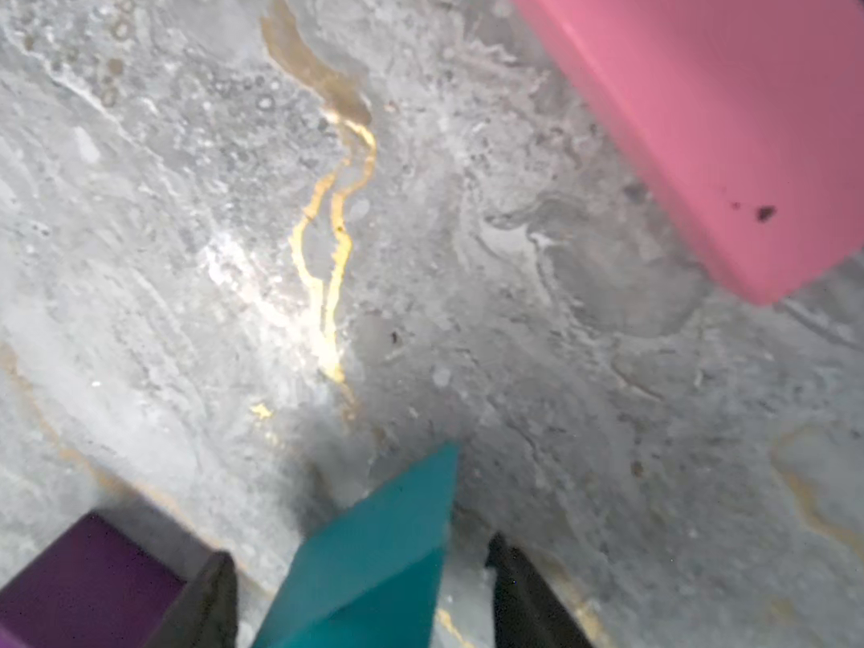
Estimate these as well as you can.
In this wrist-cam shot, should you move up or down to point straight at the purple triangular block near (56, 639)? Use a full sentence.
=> For the fingers to point right at the purple triangular block near (56, 639), the wrist-cam view says move down.
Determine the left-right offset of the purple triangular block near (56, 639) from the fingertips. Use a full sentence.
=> The left-right offset of the purple triangular block near (56, 639) with respect to the end effector is 5.7 centimeters left.
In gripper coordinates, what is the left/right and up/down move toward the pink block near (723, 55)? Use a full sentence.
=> To line the gripper up with the pink block near (723, 55) in its own frame, it should move 4.7 centimeters right and 8.0 centimeters up.
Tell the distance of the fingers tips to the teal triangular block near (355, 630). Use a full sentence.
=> The separation between the fingertips and the teal triangular block near (355, 630) measures 1.4 centimeters.
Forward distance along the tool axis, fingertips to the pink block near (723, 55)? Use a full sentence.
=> Projected onto the approach axis, the distance from the fingertips to the pink block near (723, 55) comes to 1.5 centimeters.
